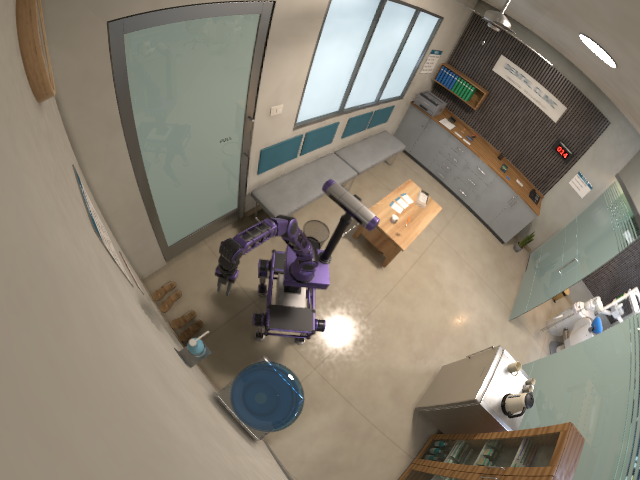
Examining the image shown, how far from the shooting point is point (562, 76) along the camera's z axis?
7.656 feet

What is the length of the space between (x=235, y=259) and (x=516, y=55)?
440.1 centimetres

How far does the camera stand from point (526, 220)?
3.36m

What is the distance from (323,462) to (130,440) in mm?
2350

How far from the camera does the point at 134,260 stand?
1.97 m

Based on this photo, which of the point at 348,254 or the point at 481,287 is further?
the point at 481,287

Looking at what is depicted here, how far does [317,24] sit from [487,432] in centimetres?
332.3

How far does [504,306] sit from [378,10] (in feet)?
12.36

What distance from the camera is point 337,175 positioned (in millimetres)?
2976

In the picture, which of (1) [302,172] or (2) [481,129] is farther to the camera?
(2) [481,129]

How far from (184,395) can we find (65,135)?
1.21 m

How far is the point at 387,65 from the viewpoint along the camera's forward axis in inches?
104.89

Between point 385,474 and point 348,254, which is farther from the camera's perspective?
point 348,254

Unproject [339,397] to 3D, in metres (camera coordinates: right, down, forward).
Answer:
(0.166, 1.343, 2.142)

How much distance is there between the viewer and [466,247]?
358.6cm

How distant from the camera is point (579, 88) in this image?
88.13 inches

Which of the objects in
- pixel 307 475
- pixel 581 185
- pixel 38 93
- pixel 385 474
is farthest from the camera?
pixel 581 185

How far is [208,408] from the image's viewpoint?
2.185 ft

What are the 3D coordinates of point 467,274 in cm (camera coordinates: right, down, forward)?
(192.4, 45.0, 331.1)

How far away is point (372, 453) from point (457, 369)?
3.469 ft

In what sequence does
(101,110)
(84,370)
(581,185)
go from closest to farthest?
(84,370)
(101,110)
(581,185)

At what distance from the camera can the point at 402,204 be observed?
9.900ft

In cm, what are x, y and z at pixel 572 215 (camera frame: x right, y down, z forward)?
(396.5, -38.5, 315.4)
